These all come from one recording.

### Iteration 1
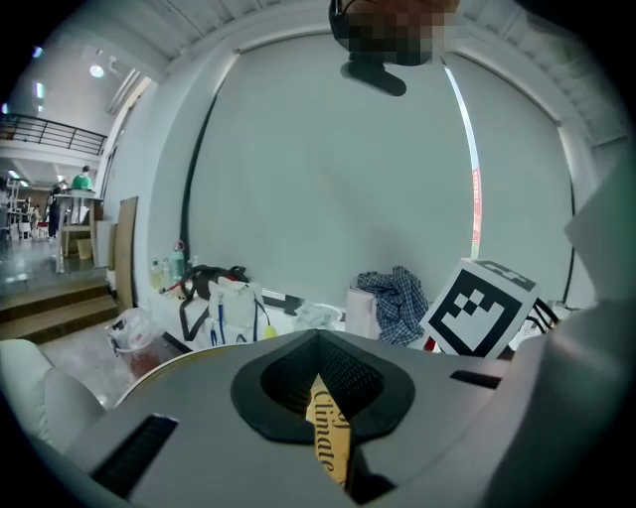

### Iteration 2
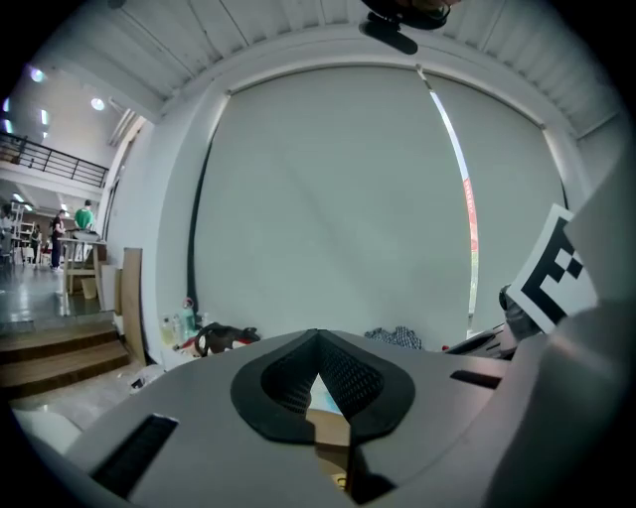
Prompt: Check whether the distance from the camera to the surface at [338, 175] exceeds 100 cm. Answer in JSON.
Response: {"value": false}

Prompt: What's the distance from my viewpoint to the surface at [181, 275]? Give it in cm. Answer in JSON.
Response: {"value_cm": 86.2}

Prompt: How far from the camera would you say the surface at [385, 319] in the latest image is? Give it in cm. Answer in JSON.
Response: {"value_cm": 60.0}

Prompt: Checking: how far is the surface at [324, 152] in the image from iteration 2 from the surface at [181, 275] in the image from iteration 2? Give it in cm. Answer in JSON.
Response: {"value_cm": 124.1}

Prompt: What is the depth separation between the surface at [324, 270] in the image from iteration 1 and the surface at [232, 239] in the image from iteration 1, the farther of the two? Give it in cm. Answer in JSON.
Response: {"value_cm": 12.2}

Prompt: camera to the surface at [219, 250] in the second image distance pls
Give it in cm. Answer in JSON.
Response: {"value_cm": 86.2}

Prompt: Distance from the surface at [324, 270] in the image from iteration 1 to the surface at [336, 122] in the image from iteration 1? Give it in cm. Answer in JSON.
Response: {"value_cm": 72.7}

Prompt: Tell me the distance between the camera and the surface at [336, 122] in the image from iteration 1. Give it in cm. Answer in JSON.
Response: {"value_cm": 59.1}

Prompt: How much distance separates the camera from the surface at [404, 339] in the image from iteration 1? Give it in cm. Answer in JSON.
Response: {"value_cm": 38.1}

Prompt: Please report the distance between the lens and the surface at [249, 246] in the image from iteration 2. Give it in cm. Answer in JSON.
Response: {"value_cm": 80.0}

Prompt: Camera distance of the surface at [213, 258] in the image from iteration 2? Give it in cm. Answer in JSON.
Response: {"value_cm": 87.3}

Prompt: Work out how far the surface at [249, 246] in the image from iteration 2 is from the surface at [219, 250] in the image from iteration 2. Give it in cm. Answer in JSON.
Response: {"value_cm": 25.5}

